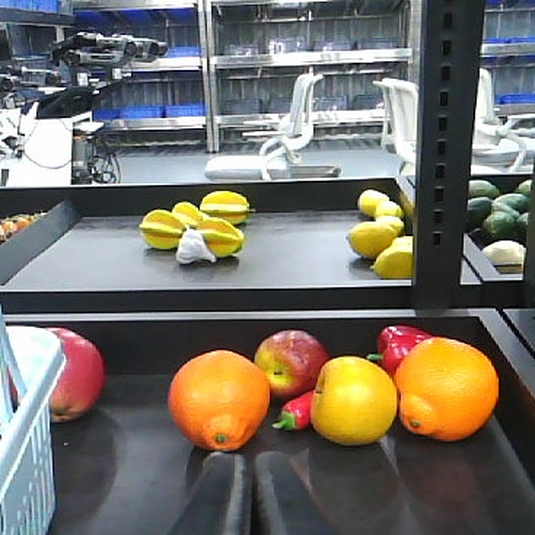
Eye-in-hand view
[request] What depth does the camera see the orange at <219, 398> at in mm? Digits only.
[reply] 653
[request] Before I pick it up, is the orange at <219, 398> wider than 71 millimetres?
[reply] Yes
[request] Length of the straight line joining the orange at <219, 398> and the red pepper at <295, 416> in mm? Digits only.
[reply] 90
